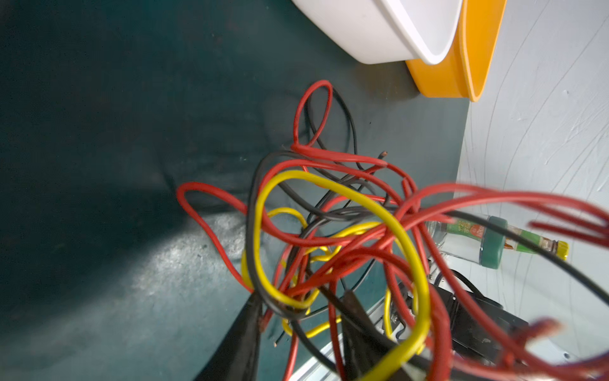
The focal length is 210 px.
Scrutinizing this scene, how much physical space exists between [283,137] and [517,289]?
0.72 m

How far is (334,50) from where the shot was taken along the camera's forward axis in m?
0.18

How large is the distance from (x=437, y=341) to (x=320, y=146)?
143mm

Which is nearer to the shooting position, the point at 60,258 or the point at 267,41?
the point at 60,258

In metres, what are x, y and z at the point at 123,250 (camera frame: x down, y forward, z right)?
(0.030, 0.102, -0.084)

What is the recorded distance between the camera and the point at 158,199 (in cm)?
10.8

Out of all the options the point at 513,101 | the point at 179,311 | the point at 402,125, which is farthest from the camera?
the point at 513,101

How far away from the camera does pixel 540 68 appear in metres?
0.47

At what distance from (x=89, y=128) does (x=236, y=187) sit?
2.79 inches

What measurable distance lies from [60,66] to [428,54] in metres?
0.20

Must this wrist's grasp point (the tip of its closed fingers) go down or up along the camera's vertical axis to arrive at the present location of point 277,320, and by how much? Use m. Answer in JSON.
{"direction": "down", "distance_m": 0.059}

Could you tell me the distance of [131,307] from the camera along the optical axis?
108mm

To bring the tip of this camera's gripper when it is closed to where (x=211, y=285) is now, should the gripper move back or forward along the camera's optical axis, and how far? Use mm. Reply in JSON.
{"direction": "forward", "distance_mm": 42}

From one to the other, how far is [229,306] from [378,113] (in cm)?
22.5

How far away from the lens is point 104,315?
0.10 meters

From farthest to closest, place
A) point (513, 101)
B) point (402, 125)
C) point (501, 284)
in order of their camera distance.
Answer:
1. point (501, 284)
2. point (513, 101)
3. point (402, 125)

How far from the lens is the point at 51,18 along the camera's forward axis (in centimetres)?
7.6

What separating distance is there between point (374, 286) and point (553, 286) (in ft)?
1.67

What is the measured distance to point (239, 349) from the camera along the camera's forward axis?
0.06m

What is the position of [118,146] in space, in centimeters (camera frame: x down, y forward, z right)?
(-1.5, 9.5, -8.1)

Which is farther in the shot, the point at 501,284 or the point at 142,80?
the point at 501,284

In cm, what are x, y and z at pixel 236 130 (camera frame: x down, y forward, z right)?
(-3.0, 13.0, -3.9)

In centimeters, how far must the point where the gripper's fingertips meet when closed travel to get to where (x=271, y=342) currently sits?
11.8

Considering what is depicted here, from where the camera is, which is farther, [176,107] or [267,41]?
[267,41]

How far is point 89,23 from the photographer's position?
3.26 inches

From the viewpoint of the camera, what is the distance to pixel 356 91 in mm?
205

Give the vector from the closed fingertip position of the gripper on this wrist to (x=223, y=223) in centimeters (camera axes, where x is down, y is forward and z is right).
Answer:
(-2.7, 4.0, -4.7)
